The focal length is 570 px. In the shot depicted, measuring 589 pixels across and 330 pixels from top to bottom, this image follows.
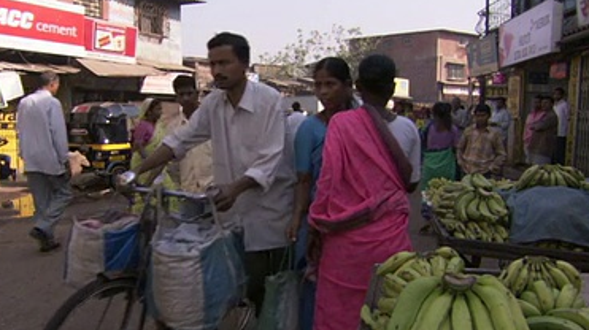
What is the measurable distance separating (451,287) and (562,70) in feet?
37.1

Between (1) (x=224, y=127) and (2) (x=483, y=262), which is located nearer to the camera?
(1) (x=224, y=127)

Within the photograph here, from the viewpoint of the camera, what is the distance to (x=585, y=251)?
3578mm

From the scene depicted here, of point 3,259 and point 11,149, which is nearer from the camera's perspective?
point 3,259

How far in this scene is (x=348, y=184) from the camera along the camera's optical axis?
247 cm

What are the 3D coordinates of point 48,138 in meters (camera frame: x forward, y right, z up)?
(5.87, -2.57, 0.27)

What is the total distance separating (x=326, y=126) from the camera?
2965 millimetres

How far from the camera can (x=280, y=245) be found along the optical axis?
114 inches

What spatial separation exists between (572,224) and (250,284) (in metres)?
2.13

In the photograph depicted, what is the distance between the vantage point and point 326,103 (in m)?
3.04

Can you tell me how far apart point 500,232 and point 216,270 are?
2480 mm

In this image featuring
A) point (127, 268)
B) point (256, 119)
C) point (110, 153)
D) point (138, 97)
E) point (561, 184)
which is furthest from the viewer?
point (138, 97)

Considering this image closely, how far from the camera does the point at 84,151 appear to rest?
1228 centimetres

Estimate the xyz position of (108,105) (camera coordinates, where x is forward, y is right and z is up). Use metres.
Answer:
(12.69, -4.17, 1.33)

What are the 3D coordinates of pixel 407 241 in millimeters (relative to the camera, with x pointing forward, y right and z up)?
(2682, 532, -366)

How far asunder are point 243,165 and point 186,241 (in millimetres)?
730

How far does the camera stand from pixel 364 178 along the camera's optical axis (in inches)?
95.8

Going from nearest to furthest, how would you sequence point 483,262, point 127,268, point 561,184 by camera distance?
point 127,268 < point 561,184 < point 483,262

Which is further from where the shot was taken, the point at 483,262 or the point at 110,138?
the point at 110,138

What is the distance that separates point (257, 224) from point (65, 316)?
1.04 m

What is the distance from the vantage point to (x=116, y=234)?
7.44 ft

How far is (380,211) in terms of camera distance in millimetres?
2478

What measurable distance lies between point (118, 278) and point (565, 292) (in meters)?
1.70
